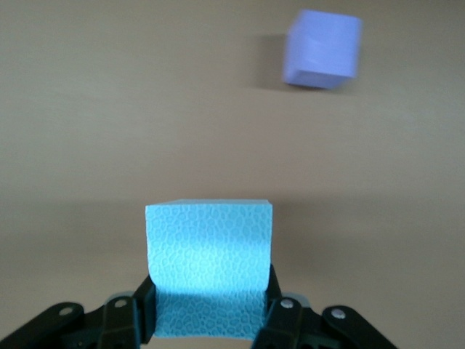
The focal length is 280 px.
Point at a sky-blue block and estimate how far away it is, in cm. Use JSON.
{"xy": [208, 246], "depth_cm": 12.8}
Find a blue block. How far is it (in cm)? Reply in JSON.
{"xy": [323, 39], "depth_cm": 28.8}
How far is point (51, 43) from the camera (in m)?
0.321
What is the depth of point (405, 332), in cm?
39.4
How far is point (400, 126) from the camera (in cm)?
36.5
